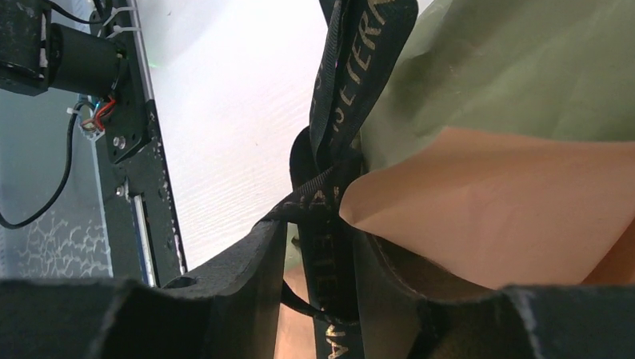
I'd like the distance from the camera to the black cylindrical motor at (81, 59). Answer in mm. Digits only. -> 331
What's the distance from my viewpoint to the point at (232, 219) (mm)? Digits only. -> 280
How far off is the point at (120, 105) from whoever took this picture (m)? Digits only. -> 0.367
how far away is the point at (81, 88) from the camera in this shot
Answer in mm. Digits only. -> 348
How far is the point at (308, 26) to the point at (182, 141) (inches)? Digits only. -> 6.3
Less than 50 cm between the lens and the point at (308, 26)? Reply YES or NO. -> YES
